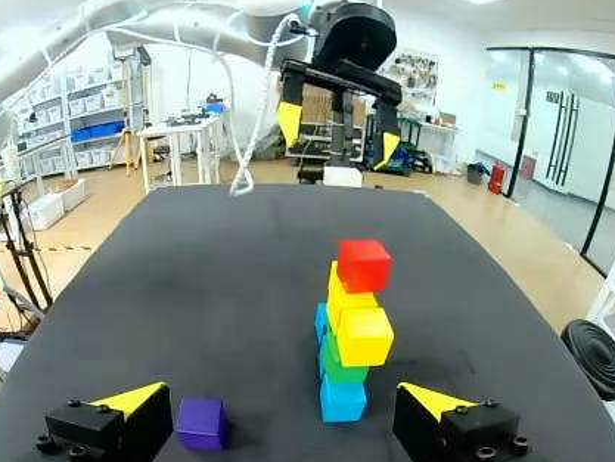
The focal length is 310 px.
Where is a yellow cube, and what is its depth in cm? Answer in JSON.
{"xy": [365, 334], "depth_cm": 19.3}
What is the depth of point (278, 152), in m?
3.95
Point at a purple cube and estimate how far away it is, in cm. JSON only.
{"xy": [201, 425], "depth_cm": 19.1}
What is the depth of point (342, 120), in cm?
230.4
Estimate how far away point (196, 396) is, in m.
0.24
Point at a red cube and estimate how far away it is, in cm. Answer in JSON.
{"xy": [365, 263], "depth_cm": 21.4}
